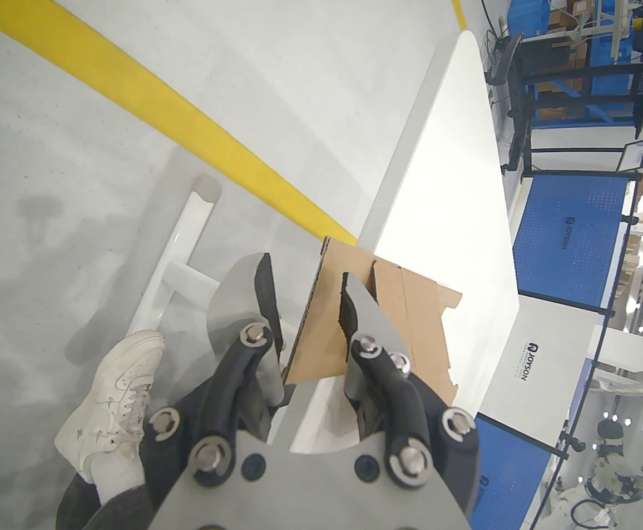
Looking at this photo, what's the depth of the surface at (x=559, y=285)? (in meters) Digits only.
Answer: 2.794
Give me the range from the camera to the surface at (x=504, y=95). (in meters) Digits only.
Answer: 2.250
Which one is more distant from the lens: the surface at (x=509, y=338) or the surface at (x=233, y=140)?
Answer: surface at (x=509, y=338)
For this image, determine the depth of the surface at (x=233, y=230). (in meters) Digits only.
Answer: 0.743
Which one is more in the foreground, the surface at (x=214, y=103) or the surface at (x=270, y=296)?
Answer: surface at (x=270, y=296)
